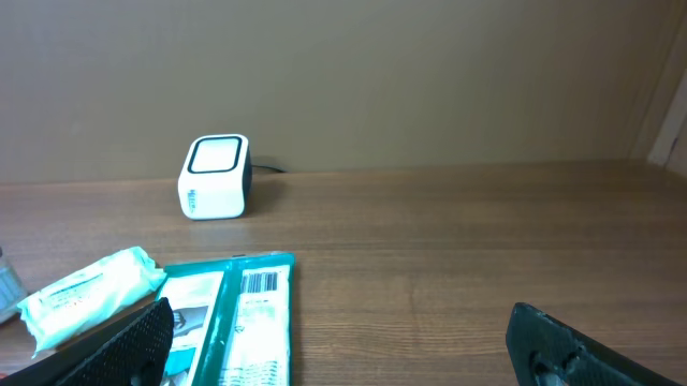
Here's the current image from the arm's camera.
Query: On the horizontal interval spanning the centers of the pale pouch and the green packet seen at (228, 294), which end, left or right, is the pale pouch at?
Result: left
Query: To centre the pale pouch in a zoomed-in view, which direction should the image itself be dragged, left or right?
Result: right
